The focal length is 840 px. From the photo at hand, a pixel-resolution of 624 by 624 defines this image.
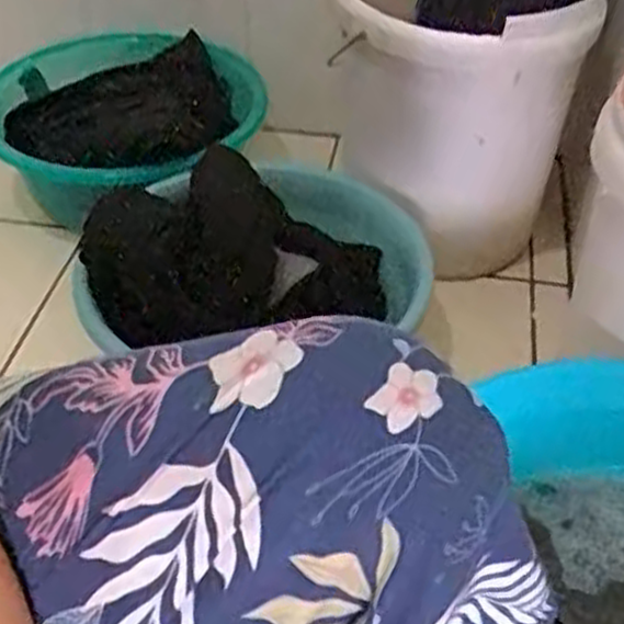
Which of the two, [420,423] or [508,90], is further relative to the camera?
[508,90]

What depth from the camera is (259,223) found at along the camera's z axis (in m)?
1.02

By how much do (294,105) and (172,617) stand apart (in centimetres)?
104.8

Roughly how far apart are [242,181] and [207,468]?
2.403 feet

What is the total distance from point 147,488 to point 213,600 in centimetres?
5.1

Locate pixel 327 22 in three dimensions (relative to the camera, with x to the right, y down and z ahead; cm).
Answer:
(2.1, -39.3, 115.8)

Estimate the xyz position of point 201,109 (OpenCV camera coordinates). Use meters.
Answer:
(-0.165, -0.302, 1.275)

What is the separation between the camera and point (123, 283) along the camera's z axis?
1.11 m

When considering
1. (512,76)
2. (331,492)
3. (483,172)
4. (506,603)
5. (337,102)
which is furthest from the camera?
(337,102)

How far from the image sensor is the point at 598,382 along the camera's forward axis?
0.79 meters

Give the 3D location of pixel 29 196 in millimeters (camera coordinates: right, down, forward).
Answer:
(-396, -161, 1205)

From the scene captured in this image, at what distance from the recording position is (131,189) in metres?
1.05

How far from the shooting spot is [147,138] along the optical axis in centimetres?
128.0

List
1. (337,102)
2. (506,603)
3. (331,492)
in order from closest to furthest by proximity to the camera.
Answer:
(331,492)
(506,603)
(337,102)

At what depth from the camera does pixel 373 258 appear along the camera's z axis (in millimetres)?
1036

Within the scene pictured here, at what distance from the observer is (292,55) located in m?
1.22

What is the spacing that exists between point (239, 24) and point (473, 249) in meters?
0.48

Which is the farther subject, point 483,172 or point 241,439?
point 483,172

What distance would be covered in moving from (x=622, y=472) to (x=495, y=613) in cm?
45.6

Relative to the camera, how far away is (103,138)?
1277mm

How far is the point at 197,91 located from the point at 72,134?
0.638 ft

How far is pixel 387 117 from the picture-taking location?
1110 millimetres

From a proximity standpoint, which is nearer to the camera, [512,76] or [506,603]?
[506,603]
